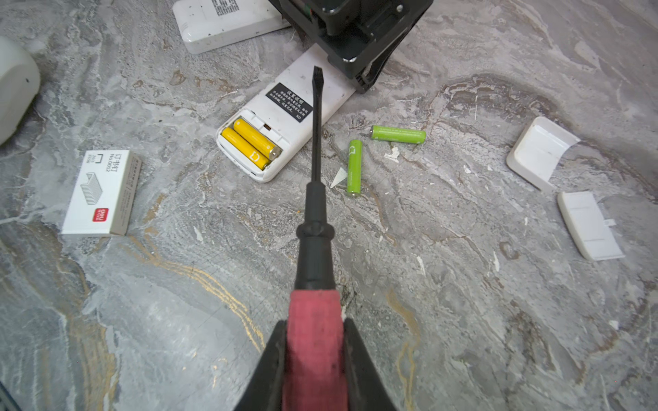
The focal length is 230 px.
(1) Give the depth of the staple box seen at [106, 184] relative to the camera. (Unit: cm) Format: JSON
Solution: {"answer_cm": 15.7}
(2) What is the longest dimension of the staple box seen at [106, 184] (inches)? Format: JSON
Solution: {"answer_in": 2.3}
